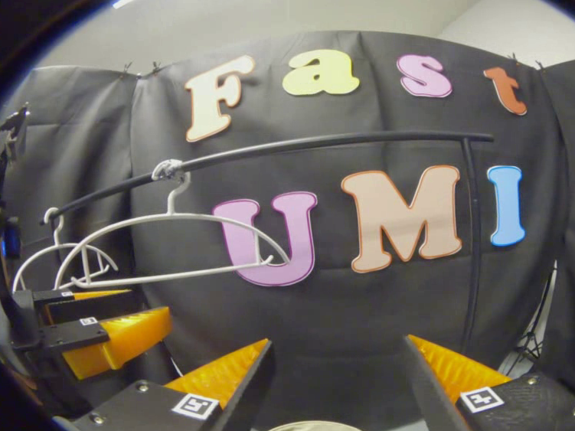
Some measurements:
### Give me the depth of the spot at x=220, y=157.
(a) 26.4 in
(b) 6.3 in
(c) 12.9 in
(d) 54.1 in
c

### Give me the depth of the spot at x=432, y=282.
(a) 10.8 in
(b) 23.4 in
b

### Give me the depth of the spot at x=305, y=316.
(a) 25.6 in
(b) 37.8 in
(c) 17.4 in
a

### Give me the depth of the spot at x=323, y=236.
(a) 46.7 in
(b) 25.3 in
b

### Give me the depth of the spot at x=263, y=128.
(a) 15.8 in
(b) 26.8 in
b

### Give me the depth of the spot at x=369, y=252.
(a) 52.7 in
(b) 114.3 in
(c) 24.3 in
c

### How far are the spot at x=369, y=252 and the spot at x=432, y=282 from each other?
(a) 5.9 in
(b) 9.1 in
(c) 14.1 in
b

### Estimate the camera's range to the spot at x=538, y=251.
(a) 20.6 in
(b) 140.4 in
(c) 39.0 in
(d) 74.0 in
a

